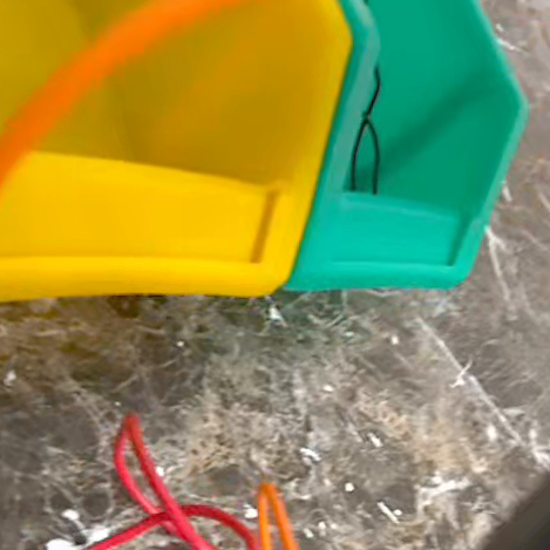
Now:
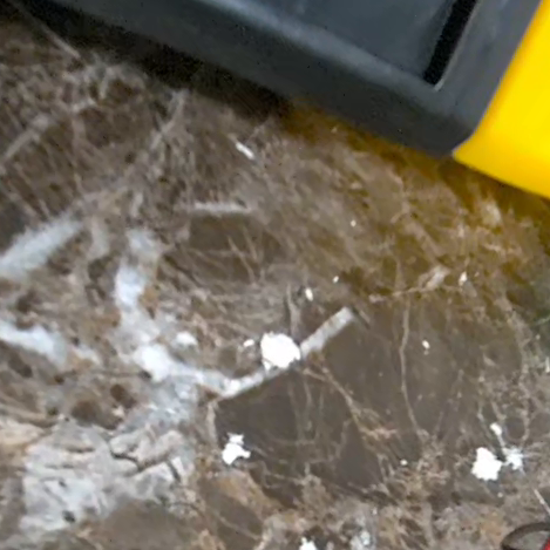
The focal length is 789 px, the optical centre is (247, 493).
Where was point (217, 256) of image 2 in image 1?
out of view
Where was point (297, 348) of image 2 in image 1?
out of view
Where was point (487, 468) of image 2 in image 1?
out of view
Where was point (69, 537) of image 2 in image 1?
out of view
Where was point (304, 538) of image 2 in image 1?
out of view
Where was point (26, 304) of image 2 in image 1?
out of view
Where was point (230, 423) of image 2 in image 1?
out of view
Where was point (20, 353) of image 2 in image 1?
out of view
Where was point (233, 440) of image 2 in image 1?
out of view
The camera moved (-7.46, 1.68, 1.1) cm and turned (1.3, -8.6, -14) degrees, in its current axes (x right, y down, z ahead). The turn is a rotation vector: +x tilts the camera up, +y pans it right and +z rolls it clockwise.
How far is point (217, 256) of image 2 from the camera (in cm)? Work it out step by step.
Match in image 1: out of view, so can't triangulate
Depth by eye ≈ 14.4 cm
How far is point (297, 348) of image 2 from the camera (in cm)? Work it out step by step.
Match in image 1: out of view, so can't triangulate
Depth by eye ≈ 15.2 cm
